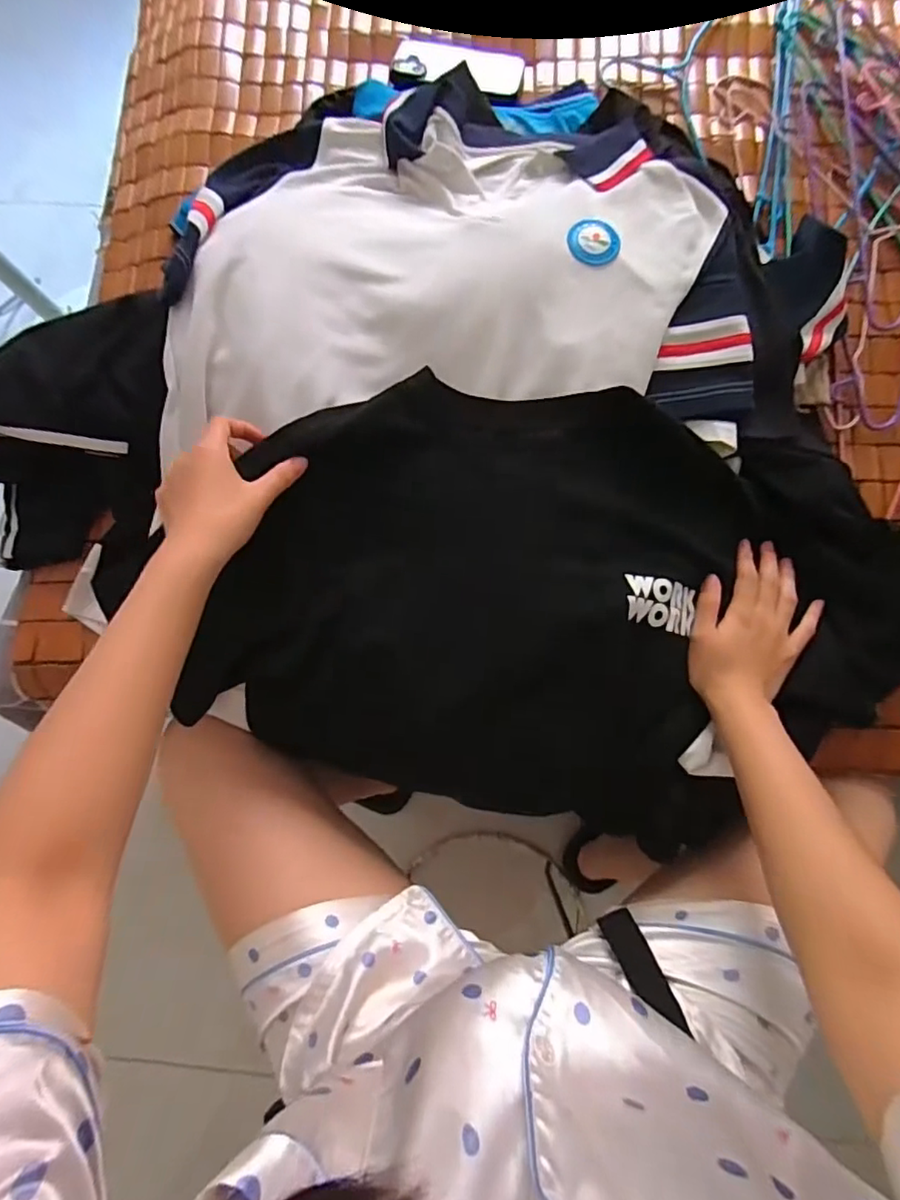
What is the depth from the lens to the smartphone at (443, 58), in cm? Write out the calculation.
Edge pixels: (391, 60), (524, 79)
Real size across the view ~ 15.3 cm
Size in pixels = sqrt((524 - 391)**2 + (79 - 60)**2) = 134 px
Focal length ~ 560 px
Depth = focal length * real size / size in pixels = 560 * 15.3 / 134 = 63.9 cm
